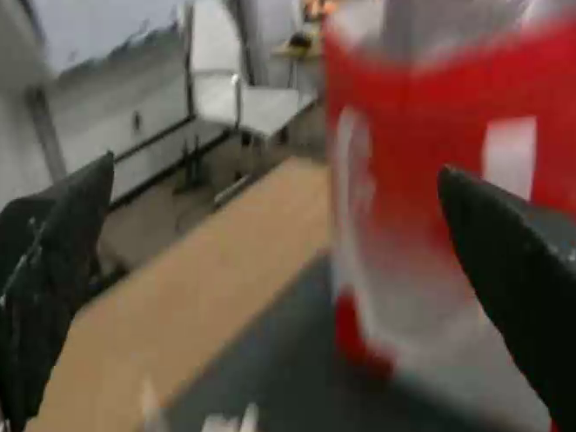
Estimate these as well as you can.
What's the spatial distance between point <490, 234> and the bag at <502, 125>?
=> 14 cm
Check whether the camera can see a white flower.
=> no
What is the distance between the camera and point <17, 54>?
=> 131 cm
